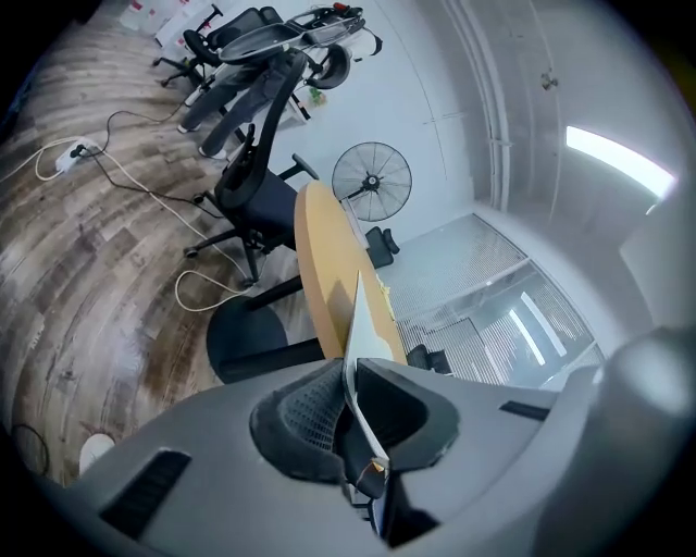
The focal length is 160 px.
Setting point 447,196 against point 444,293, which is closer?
point 444,293

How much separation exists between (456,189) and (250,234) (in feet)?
8.744

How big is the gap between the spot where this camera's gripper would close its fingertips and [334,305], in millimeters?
110

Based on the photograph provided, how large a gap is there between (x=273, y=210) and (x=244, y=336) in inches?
26.46

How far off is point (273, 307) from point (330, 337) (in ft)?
3.356

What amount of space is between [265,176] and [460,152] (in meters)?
2.484

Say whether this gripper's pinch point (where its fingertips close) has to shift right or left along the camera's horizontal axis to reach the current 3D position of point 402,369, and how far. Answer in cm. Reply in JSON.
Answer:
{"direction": "right", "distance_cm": 2.3}

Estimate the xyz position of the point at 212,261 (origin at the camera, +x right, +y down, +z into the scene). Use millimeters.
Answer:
(-743, -88, 745)

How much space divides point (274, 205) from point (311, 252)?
0.736 meters

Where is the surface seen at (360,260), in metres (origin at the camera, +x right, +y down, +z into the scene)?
(0.045, -0.066, 0.622)

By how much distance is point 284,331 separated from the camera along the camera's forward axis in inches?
40.90

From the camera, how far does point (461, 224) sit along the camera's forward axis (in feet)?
6.615

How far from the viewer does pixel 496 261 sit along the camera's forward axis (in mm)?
1452

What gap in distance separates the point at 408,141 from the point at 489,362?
8.067 ft

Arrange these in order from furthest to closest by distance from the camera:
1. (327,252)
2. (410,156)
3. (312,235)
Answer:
1. (410,156)
2. (327,252)
3. (312,235)

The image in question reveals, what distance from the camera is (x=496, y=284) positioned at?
1.354 m

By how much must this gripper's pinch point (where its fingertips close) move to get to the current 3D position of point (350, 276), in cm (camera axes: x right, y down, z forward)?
(-0.4, -5.5, 25.7)

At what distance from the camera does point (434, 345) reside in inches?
52.36

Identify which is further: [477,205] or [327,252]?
[477,205]

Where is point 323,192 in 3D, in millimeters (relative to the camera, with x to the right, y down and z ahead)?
(-81, -275, 487)

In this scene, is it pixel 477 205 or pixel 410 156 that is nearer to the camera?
pixel 410 156

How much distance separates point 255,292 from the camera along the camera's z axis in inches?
37.75

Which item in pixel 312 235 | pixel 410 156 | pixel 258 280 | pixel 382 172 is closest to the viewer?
pixel 312 235

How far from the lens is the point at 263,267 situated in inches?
44.05

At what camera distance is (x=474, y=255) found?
1.642 metres

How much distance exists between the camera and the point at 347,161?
53.28 inches

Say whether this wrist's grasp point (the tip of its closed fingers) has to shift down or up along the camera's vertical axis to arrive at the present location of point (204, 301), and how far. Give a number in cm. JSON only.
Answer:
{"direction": "down", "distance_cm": 6.2}
